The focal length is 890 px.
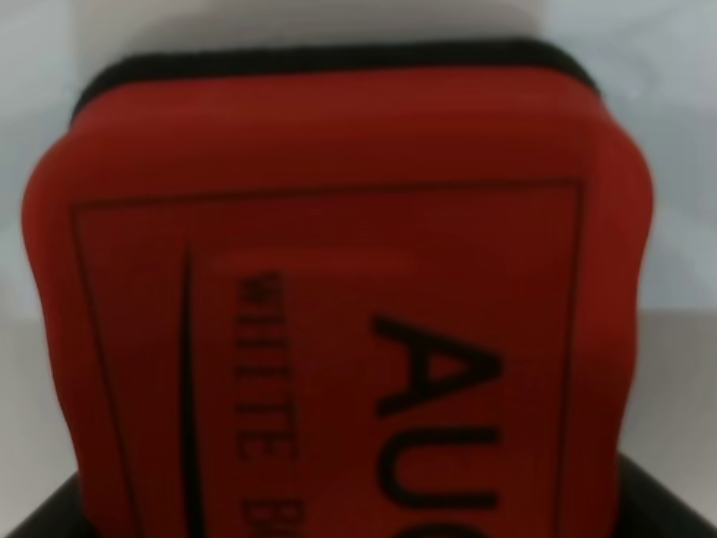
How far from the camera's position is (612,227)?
0.255ft

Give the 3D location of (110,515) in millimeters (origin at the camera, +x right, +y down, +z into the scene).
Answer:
(-25, 25, 88)

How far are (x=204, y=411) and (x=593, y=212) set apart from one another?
0.039 meters

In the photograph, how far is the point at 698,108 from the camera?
8.8cm

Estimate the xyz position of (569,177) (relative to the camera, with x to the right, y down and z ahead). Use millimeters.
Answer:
(18, -8, 75)

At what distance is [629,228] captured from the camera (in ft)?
0.256

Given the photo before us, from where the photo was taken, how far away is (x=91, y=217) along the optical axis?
2.94 inches

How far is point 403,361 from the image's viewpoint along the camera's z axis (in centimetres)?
8.2

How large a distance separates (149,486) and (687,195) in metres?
0.061

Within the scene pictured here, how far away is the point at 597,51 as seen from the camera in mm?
85

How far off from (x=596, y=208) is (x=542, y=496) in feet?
0.099

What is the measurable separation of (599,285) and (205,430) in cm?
3.9

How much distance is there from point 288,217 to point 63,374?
2.6 centimetres

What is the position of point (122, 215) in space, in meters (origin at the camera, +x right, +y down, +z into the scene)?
(-0.020, -0.005, 0.075)

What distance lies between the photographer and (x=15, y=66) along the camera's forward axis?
84 millimetres

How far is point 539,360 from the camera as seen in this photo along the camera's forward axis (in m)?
0.083

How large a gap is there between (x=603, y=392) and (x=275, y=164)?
37mm

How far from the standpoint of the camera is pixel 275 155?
74 mm
